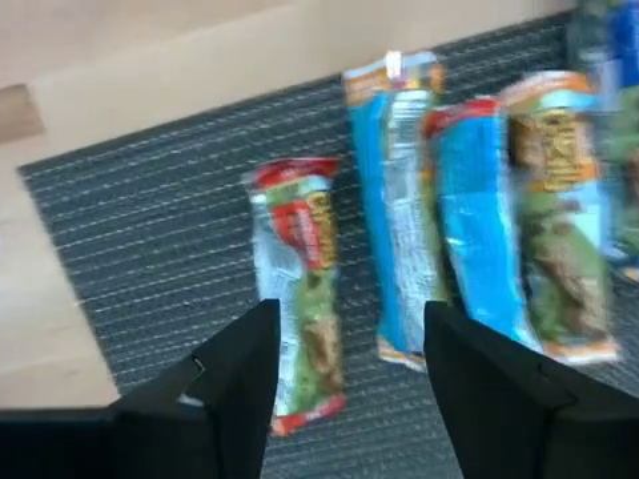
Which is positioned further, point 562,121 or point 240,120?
point 240,120

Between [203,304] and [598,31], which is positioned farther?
[203,304]

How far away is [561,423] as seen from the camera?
5.6cm

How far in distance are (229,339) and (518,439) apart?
0.167 ft

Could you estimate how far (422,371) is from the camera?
8.76 inches

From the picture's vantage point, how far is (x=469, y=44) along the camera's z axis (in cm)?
18.2

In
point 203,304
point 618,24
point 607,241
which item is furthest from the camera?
point 203,304

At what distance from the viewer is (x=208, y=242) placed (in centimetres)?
20.6

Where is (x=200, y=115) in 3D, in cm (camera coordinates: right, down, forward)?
(-5.3, -5.5, 19.1)

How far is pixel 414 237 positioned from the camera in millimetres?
180

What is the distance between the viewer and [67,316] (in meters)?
0.217

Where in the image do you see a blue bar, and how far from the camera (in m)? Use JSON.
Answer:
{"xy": [396, 212], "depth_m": 0.176}

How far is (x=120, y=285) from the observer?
0.212 meters

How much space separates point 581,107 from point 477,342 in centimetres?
13.4

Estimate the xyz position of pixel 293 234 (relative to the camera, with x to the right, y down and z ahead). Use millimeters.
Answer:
(-11, -2, 180)

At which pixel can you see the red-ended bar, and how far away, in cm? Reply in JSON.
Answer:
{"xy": [298, 288], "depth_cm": 19.1}

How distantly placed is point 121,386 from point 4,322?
6.8 cm

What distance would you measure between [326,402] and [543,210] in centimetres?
13.1

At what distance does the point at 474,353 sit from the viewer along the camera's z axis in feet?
0.255
